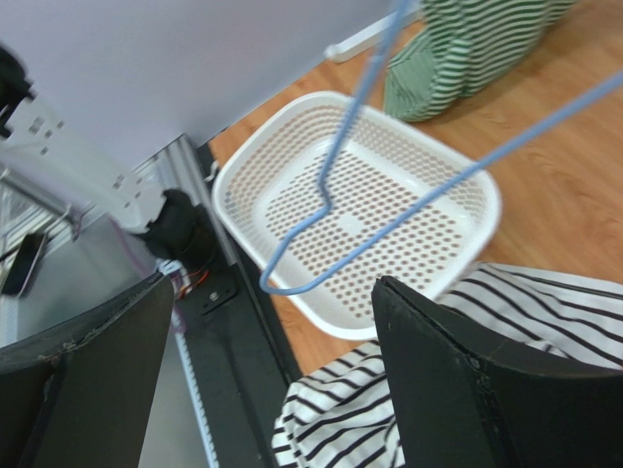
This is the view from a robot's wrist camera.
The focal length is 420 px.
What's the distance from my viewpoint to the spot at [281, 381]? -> 20.3 inches
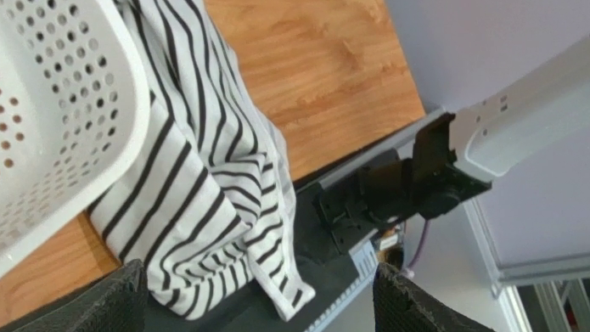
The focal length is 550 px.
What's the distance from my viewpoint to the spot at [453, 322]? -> 3.9 inches
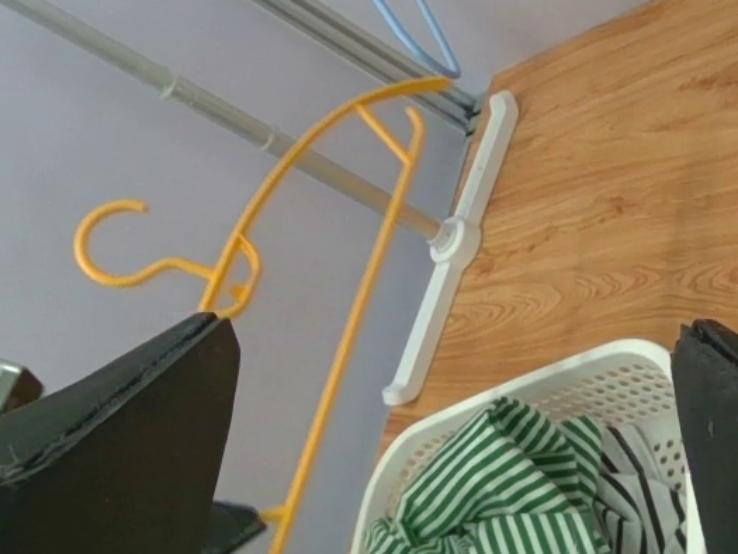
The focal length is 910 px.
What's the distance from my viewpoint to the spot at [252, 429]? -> 39.2 inches
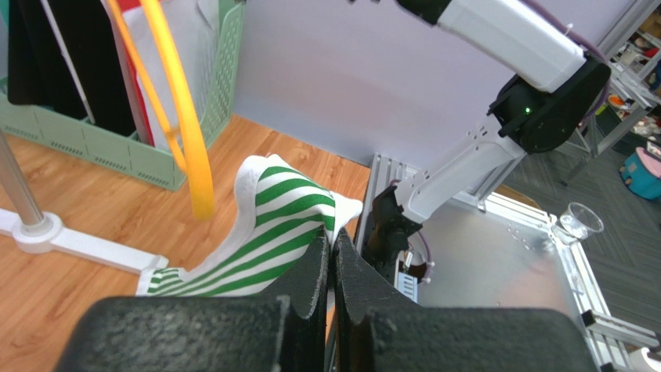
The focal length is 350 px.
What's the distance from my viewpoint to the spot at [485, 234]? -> 32.2 inches
